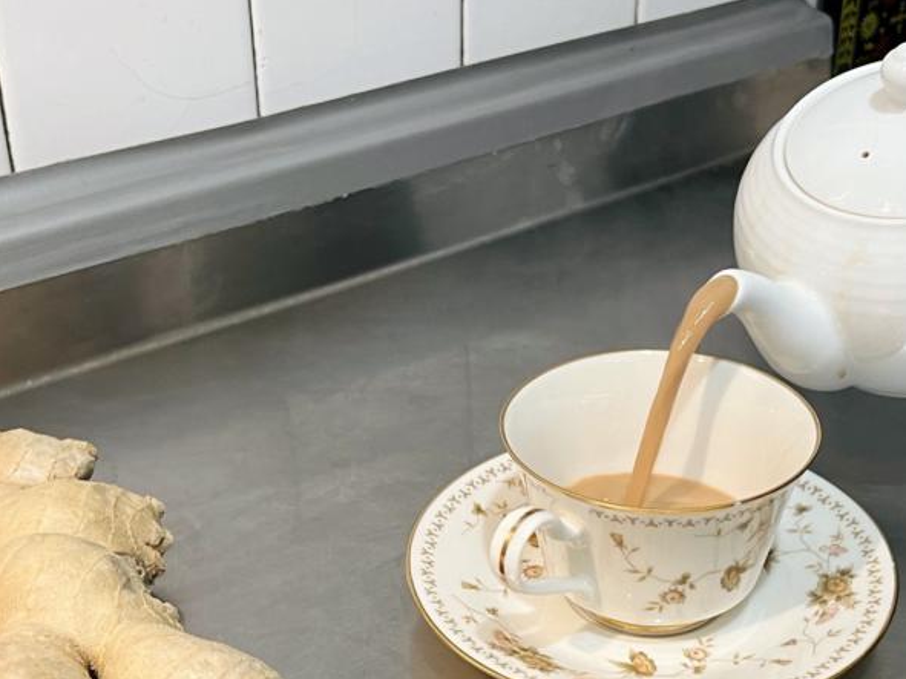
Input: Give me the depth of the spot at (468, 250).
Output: 0.942 meters.
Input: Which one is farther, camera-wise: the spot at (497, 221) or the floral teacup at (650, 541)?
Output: The spot at (497, 221).
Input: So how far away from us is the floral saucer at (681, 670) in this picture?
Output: 0.699 meters.
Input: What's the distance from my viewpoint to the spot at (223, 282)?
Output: 0.879 meters.
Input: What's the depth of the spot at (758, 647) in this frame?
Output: 0.705 meters.
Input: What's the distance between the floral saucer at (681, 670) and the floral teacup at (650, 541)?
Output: 0.042 meters.
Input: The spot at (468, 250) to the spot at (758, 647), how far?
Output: 0.291 meters.
